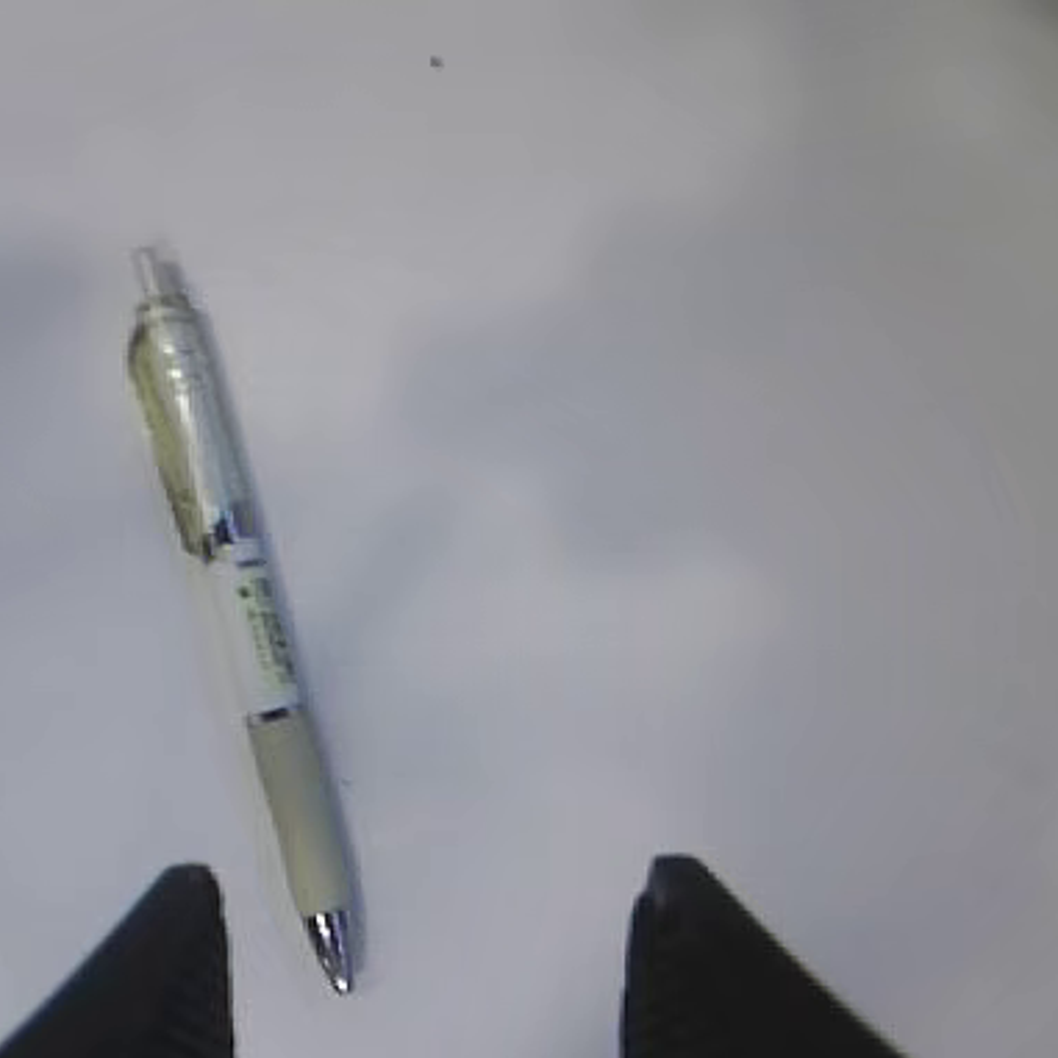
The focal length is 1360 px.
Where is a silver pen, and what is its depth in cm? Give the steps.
Position in the image: (173, 373)
Endpoints: (139, 250), (349, 984)
Size in pixels = sqrt((349 - 139)^2 + (984 - 250)^2) = 763 px
True size ≈ 15.3 cm
Distance = focal length * true size / size in pixels = 1360 * 15.3 / 763 = 27.3 cm
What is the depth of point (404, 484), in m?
0.274
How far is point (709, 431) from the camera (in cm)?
27.2
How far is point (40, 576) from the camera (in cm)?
27.8
